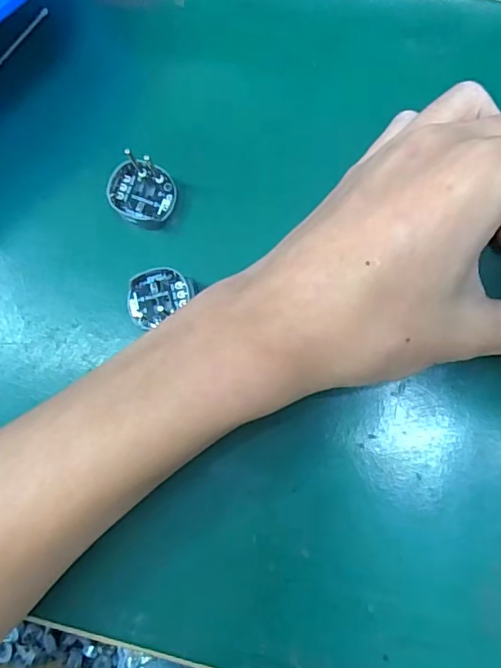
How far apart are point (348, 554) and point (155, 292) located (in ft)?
0.42

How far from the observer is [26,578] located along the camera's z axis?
177 millimetres

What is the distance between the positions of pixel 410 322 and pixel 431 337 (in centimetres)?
1.1

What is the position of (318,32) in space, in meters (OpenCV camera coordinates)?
(0.030, -0.134, 0.227)

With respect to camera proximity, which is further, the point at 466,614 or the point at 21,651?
the point at 21,651

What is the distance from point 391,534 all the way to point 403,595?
2.3cm

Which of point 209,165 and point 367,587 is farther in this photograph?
point 209,165

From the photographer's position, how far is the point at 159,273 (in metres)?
0.21

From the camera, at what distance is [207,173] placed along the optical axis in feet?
0.73

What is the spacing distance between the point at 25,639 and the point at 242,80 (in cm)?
81.8

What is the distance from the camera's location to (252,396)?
16.1 cm

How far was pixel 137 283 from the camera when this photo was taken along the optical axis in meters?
0.21

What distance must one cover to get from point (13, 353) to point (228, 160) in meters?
0.13

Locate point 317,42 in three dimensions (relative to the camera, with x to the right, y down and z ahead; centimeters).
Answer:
(3.0, -13.0, 22.6)

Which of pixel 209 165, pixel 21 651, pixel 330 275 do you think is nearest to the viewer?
pixel 330 275

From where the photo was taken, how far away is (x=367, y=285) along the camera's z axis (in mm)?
156

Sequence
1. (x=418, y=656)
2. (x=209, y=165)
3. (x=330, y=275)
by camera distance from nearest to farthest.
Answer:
(x=330, y=275) → (x=418, y=656) → (x=209, y=165)

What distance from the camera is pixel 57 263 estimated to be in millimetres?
229

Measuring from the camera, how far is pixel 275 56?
22.8 cm

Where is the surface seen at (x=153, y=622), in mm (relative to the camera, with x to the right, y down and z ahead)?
(-38, 114, 201)

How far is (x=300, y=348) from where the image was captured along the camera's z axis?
159 mm

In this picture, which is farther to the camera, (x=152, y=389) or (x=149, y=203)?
(x=149, y=203)

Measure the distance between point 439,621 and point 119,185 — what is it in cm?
21.4
